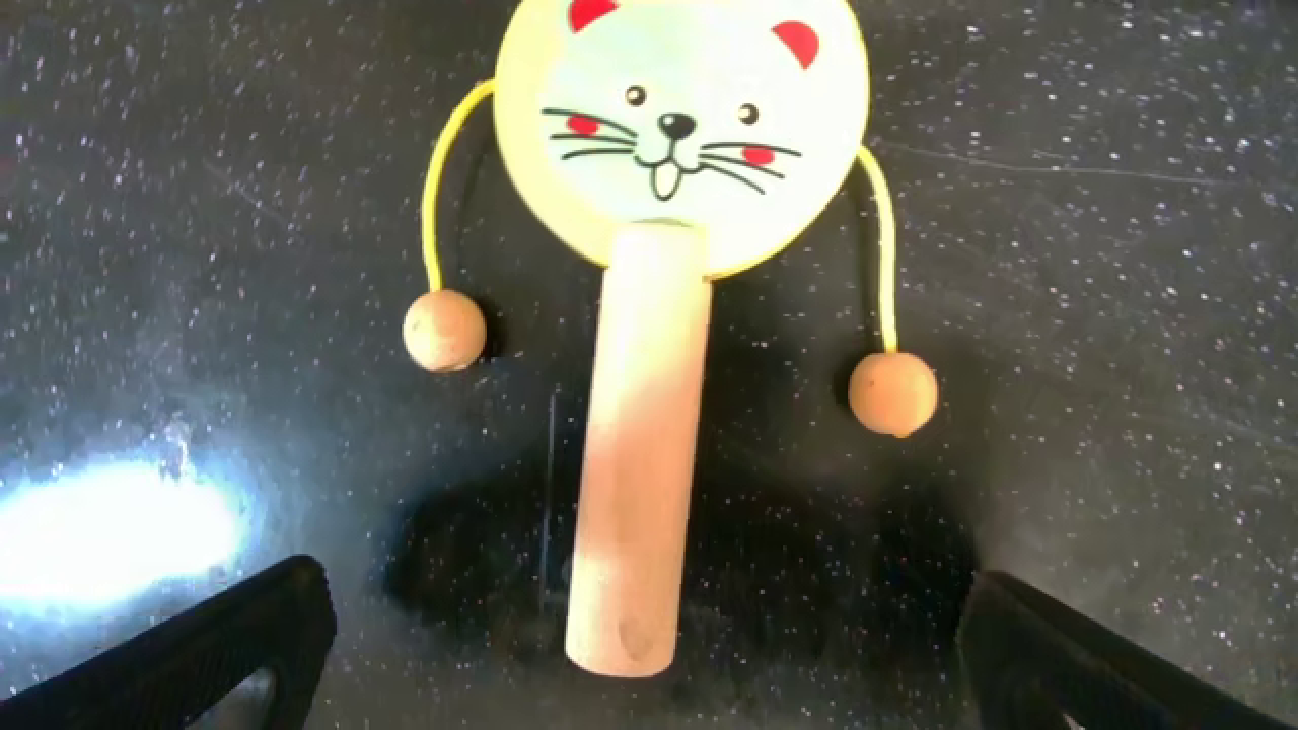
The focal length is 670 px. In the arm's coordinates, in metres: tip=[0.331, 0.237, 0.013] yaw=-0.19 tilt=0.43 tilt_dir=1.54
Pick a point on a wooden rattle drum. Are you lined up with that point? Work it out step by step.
Wooden rattle drum: at (650, 406)
Spot straight below the gripper: (647, 575)
Offset right in the picture ≈ 0.001 m
Offset up in the picture ≈ 0.027 m
Picture right, in the arm's axes = (cos(yaw), sin(yaw)) = (cos(-0.19), sin(-0.19)) = (0.982, -0.189)
Picture up, in the arm's axes = (-sin(yaw), cos(yaw)) = (0.189, 0.982)
Move = offset right * picture right + offset up * picture up = 0.001 * (0.982, -0.189) + 0.027 * (0.189, 0.982) = (0.006, 0.026) m
Target = tip + move = (0.331, 0.237) + (0.006, 0.026) = (0.337, 0.263) m
Distance to move = sqrt(0.006^2 + 0.026^2) = 0.027 m
Lined up (within 0.02 m)? 0.027 >= 0.02, so no
